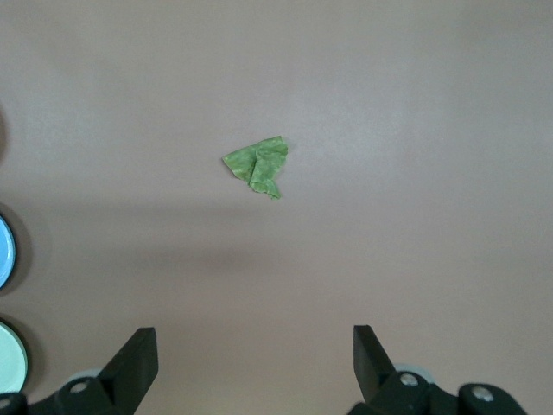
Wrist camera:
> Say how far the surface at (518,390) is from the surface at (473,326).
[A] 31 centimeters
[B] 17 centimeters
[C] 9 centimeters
[B] 17 centimeters
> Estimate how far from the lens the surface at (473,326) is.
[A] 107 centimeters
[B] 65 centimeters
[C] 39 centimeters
[B] 65 centimeters
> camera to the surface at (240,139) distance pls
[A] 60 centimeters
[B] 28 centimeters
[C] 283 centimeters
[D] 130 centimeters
[A] 60 centimeters
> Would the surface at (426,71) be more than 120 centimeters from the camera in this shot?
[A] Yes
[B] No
[B] No
